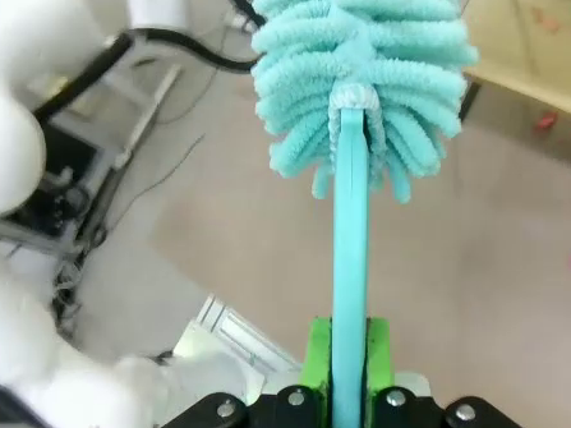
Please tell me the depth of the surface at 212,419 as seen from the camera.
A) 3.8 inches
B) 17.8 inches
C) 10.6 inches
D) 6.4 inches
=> A) 3.8 inches
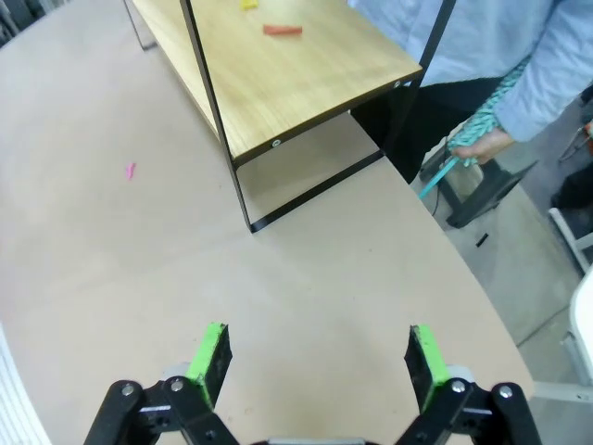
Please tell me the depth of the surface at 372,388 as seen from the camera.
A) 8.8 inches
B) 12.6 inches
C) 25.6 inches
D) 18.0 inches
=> B) 12.6 inches
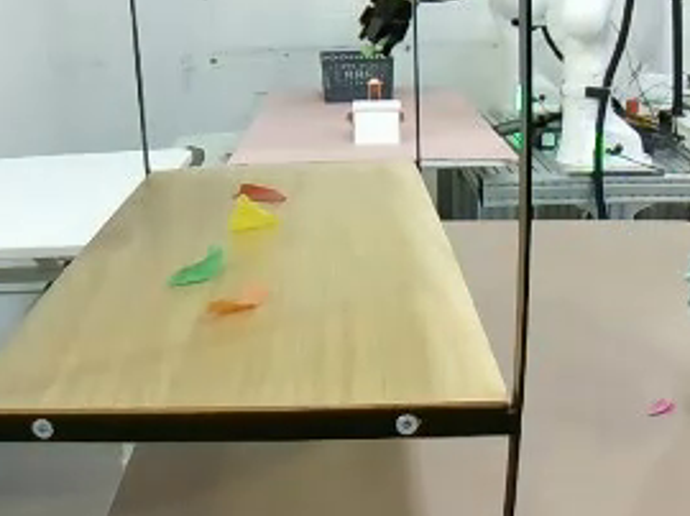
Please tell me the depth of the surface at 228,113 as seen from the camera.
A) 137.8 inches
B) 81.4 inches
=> A) 137.8 inches
